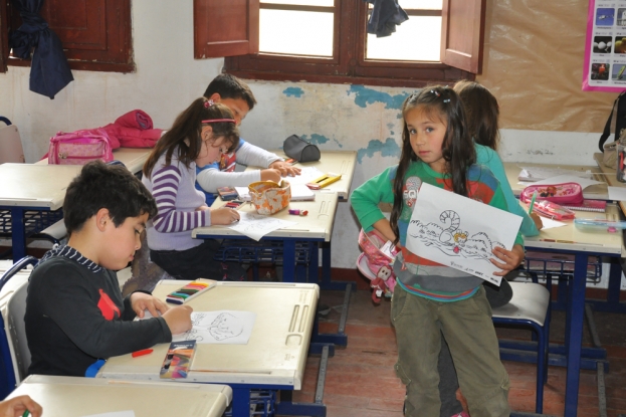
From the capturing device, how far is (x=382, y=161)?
13.7 ft

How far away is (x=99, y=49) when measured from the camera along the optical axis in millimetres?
4172

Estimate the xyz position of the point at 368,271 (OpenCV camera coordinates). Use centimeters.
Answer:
(20, 23, 277)

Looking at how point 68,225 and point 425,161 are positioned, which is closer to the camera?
point 68,225

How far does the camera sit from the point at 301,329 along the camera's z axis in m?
1.85

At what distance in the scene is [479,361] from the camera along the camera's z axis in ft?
7.38

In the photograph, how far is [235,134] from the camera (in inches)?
116

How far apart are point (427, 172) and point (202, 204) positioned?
3.67 ft

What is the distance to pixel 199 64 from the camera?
4.15 meters

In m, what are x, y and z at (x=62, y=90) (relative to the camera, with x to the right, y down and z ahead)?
(-1.43, -0.67, 4.27)

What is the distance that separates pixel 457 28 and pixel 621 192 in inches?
45.6

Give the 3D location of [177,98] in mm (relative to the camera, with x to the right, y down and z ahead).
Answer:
(-762, -615, 4207)

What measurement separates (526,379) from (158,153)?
6.02 ft

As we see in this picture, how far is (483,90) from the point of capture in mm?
2600

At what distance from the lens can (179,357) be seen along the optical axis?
171cm

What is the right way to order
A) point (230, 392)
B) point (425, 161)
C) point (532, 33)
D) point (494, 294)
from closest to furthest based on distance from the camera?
point (230, 392)
point (425, 161)
point (494, 294)
point (532, 33)

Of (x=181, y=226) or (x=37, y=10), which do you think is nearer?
(x=181, y=226)

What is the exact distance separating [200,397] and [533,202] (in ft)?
5.60

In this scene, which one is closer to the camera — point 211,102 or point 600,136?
point 211,102

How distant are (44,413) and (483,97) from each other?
5.81 ft

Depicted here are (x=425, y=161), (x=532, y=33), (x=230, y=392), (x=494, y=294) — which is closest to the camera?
(x=230, y=392)

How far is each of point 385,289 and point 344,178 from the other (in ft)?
2.68

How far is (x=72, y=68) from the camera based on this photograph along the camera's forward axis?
423cm
